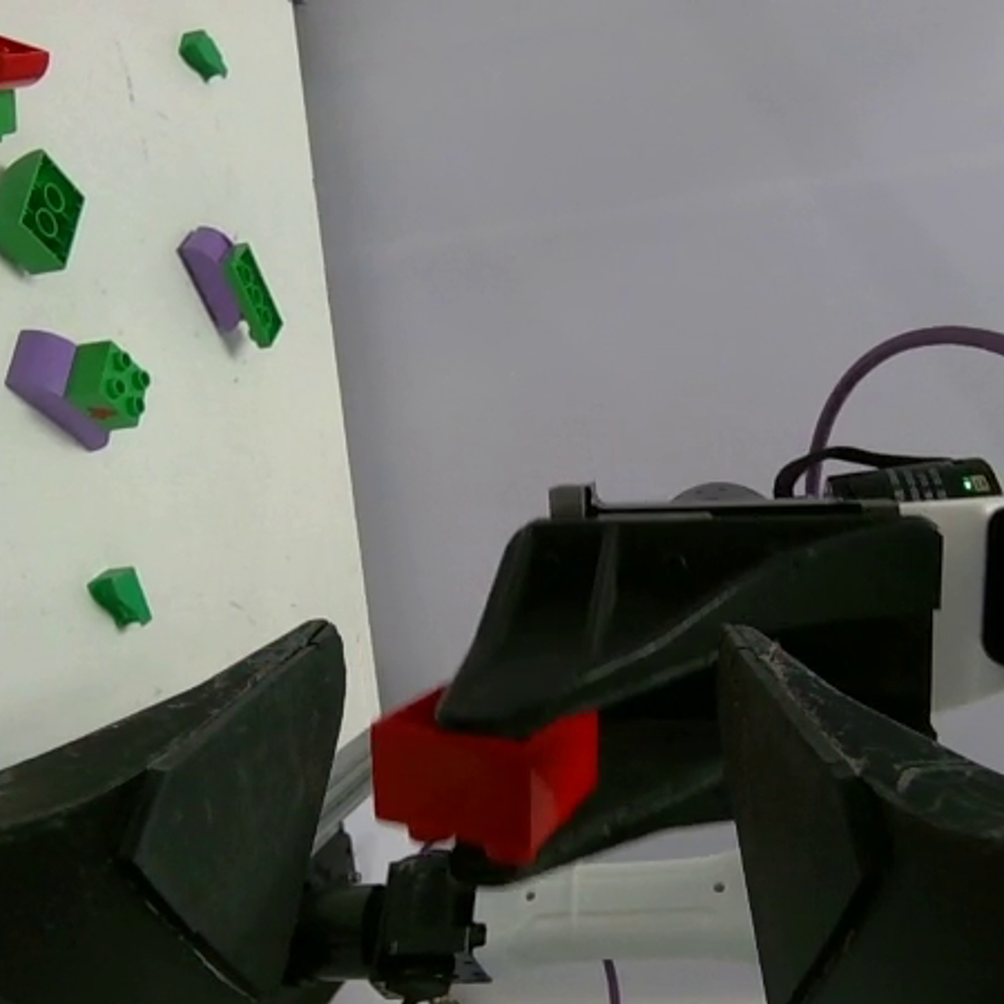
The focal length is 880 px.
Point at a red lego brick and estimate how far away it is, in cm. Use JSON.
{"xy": [494, 793], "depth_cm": 15.1}
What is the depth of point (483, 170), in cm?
83.7
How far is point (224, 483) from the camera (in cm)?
59.4
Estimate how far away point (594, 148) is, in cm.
82.2
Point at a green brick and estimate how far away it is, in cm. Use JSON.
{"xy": [32, 210], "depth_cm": 41.1}
